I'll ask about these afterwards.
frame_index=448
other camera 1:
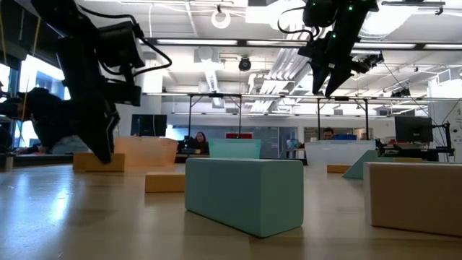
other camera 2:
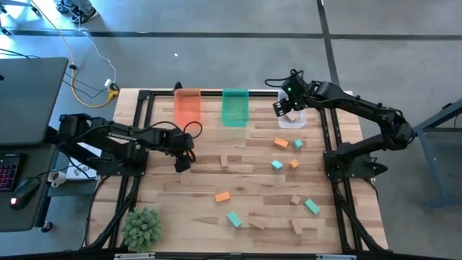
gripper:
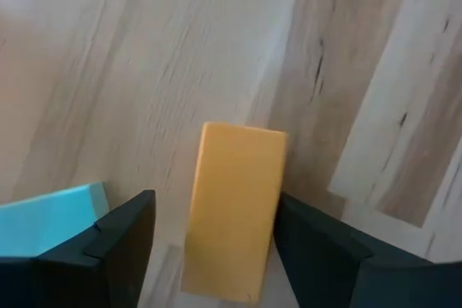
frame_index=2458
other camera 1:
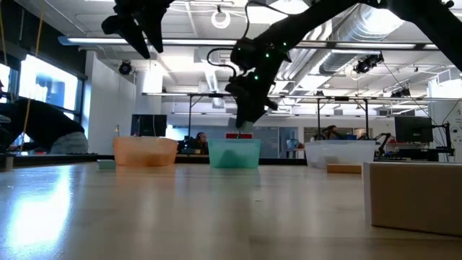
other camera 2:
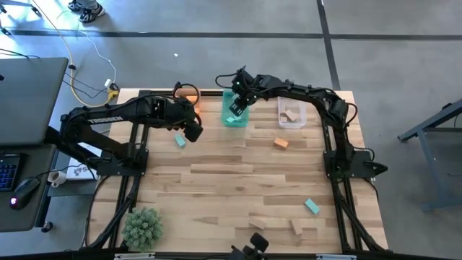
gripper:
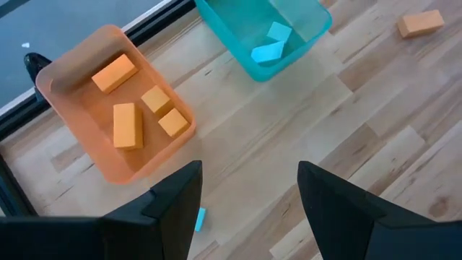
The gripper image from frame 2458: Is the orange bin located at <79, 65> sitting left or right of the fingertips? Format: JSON {"result": "left"}
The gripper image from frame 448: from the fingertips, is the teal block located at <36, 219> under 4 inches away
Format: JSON {"result": true}
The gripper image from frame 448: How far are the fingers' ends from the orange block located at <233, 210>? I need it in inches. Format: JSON {"result_in": 0.7}
